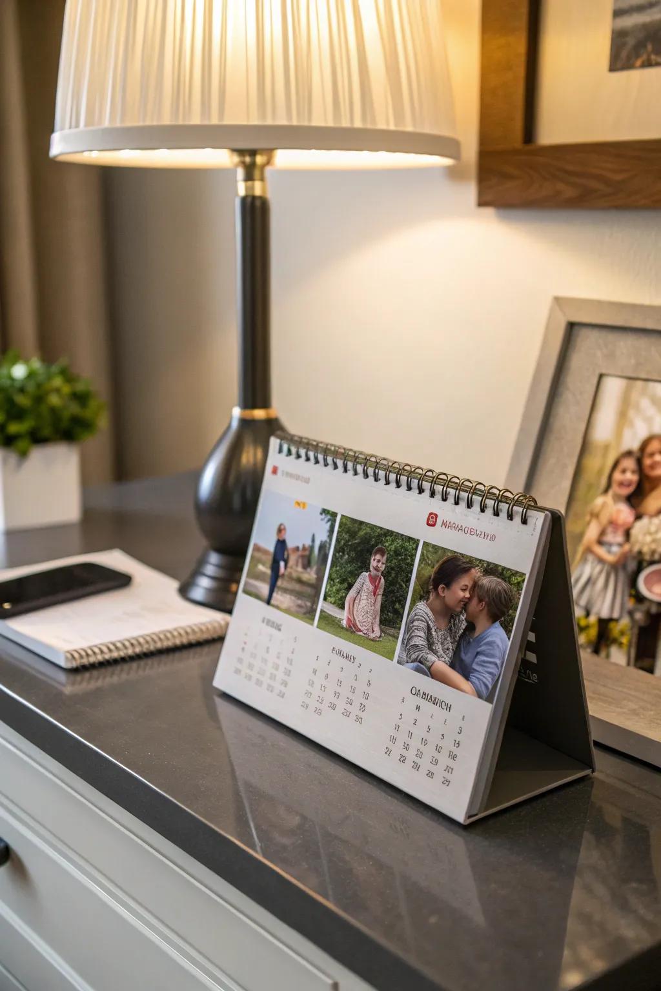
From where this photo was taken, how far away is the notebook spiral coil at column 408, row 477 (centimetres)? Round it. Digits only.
104
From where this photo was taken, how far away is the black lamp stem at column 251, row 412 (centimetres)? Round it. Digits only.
130
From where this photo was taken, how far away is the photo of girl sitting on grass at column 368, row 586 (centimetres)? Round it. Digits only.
105
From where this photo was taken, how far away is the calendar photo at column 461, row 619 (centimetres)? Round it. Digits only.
99
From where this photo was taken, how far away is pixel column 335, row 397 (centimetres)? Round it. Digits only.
160
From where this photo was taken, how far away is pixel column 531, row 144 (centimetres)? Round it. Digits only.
129
